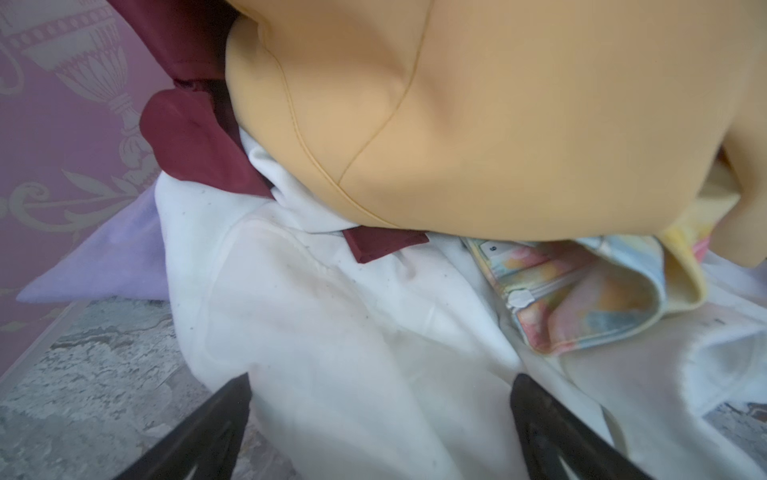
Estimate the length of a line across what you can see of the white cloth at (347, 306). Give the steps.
Physical span ≈ 15.5 cm
Endpoints: (172, 309), (492, 305)
Apparent span = √((492 − 172)² + (309 − 305)²) = 320 px
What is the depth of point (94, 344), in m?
0.158
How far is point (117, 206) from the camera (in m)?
0.254
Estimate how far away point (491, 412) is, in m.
0.092
